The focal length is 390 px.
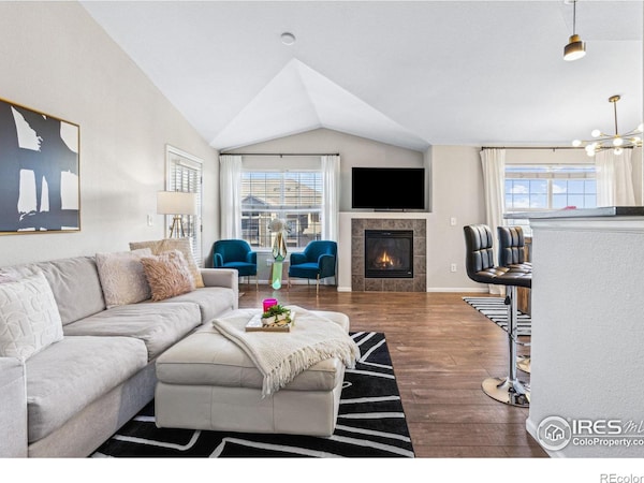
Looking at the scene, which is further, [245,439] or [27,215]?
[27,215]

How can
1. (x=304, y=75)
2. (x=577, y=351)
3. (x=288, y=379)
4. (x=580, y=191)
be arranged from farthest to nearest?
(x=580, y=191), (x=304, y=75), (x=288, y=379), (x=577, y=351)

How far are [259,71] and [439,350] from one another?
3.43 meters

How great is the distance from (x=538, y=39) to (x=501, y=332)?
8.85 ft

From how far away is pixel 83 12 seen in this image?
3.15 m

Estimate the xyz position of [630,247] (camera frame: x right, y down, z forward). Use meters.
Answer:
(0.94, 0.02, 1.16)

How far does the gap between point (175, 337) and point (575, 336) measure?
2.24 m

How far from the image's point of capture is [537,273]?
175cm

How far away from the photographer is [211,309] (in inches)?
128

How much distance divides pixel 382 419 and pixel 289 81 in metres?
3.91

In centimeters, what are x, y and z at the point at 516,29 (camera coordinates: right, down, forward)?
(165, -179, 324)

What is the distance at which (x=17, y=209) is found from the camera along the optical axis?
2.54 metres

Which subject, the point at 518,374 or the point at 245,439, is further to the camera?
the point at 518,374

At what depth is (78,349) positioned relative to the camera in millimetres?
1922

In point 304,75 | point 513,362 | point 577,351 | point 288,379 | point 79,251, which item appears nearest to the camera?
point 577,351

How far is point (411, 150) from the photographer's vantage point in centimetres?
658

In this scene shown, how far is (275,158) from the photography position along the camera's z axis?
674cm

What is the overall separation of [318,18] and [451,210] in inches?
145

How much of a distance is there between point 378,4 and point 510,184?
4.04m

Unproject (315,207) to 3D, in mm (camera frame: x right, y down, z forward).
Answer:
(-121, -593, 6751)

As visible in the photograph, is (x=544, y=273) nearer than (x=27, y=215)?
Yes

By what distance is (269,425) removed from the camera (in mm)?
1900

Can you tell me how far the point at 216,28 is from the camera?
11.4 ft
